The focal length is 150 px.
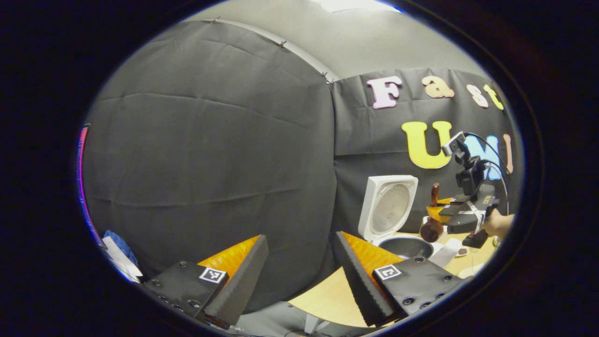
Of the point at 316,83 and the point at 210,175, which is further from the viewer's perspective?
the point at 316,83

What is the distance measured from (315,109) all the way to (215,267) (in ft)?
3.748

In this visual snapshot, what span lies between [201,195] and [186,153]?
169mm

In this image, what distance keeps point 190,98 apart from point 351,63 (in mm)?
3220

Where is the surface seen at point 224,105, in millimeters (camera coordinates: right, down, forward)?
(-293, -286, 474)

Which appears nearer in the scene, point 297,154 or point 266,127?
point 266,127

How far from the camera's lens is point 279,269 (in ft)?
2.312

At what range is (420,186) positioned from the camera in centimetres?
70.7

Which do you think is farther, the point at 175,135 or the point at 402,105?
the point at 402,105

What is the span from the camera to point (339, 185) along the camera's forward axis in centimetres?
111.0

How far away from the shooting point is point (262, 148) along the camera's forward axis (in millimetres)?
653

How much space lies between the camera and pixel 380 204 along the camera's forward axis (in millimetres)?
447

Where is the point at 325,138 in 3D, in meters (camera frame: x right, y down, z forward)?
(0.188, -0.266, 1.079)

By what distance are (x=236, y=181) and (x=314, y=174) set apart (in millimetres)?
553

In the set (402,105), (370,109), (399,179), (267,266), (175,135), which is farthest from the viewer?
(370,109)

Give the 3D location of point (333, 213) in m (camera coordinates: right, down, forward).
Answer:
(0.268, 0.399, 1.140)

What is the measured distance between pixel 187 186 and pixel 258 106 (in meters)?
0.491

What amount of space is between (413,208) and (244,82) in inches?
48.63

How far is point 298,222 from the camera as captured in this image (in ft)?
2.767

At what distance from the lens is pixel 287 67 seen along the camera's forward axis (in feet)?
2.588

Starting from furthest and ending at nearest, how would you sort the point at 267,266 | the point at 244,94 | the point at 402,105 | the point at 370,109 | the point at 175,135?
the point at 370,109 → the point at 402,105 → the point at 267,266 → the point at 244,94 → the point at 175,135

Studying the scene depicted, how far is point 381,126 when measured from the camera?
2.990 ft

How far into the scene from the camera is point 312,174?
37.82 inches
